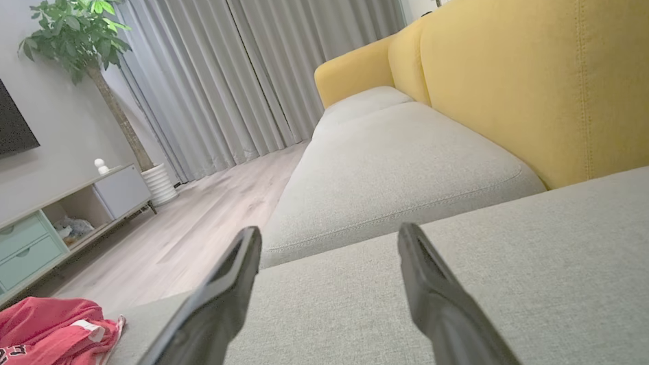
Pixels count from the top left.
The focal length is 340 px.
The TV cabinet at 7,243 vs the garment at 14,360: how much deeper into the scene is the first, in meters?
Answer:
1.50 meters
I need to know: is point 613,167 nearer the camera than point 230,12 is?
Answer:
yes
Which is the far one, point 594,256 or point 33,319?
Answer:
point 33,319
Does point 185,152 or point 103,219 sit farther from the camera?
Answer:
point 185,152
